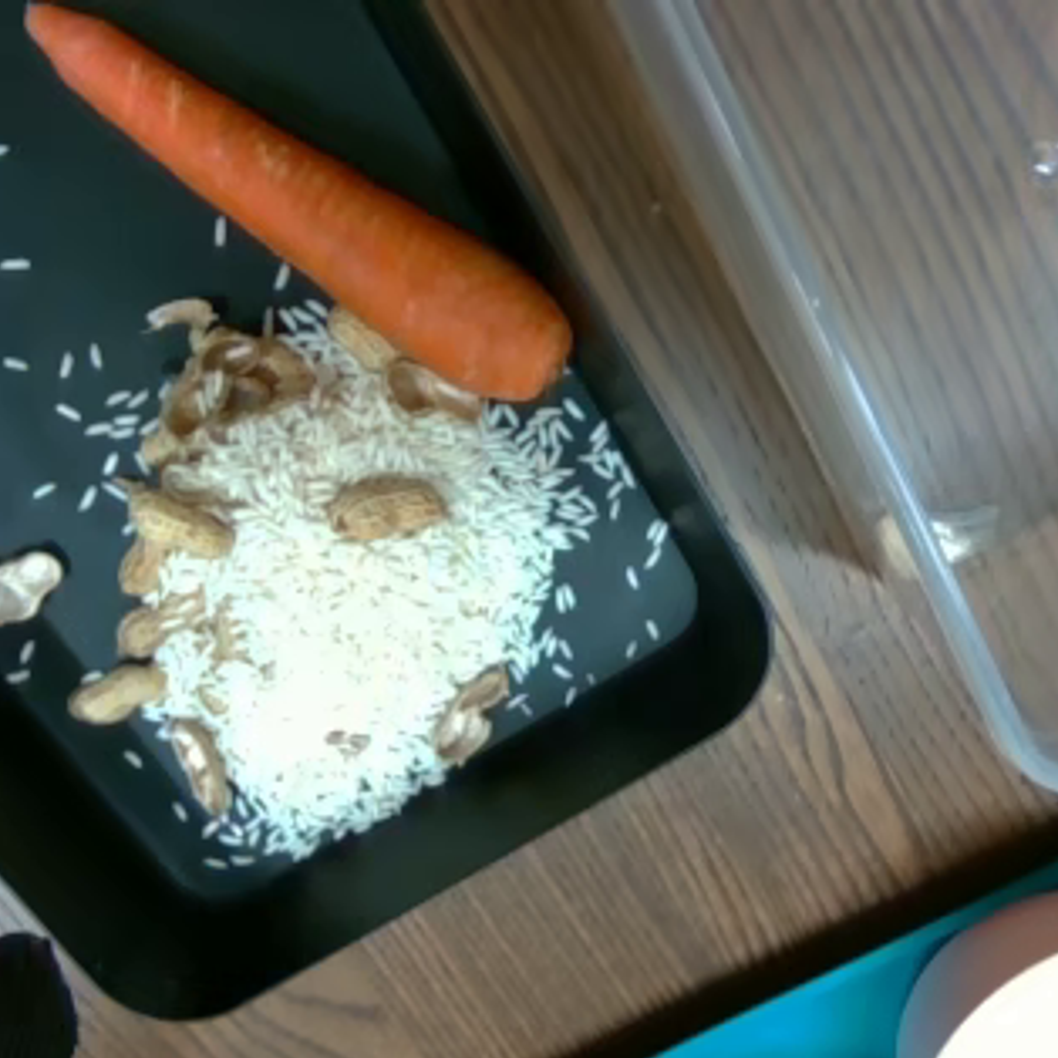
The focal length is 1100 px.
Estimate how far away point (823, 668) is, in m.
0.303
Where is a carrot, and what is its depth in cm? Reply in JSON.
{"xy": [466, 315], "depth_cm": 23.8}
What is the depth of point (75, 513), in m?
0.269
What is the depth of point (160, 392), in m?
0.262
